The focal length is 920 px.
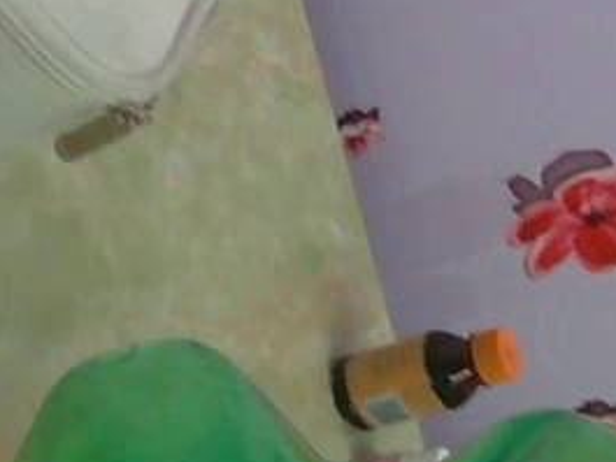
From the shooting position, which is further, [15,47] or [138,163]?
[138,163]

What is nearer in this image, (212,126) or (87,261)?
(87,261)

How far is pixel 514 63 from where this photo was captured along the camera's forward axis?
0.653m

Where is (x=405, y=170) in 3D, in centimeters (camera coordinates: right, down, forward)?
(7.3, -4.7, 69.5)

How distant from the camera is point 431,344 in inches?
20.14

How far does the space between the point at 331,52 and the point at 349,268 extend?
208mm

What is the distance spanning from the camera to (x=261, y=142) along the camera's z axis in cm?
55.0

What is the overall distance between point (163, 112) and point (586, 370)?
34.1 cm

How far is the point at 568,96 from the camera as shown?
2.083ft

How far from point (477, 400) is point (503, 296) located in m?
0.076

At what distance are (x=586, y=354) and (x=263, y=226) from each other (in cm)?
25.1

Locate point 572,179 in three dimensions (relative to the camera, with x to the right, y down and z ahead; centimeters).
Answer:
(18.0, -3.6, 63.4)

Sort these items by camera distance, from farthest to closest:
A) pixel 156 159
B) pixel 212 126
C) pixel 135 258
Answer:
pixel 212 126
pixel 156 159
pixel 135 258

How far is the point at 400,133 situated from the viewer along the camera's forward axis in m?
0.696

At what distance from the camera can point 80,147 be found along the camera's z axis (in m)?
0.318

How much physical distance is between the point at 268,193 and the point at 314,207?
5.3 cm

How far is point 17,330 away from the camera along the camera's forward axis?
1.143 feet

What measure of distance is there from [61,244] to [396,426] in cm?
27.5

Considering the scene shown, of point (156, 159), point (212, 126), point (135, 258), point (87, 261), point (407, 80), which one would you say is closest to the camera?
point (87, 261)

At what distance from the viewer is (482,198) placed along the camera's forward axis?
665 mm

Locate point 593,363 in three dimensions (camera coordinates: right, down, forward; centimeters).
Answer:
(18.8, 8.6, 62.9)

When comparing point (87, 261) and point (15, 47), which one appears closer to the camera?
point (15, 47)

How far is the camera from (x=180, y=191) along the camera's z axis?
464mm
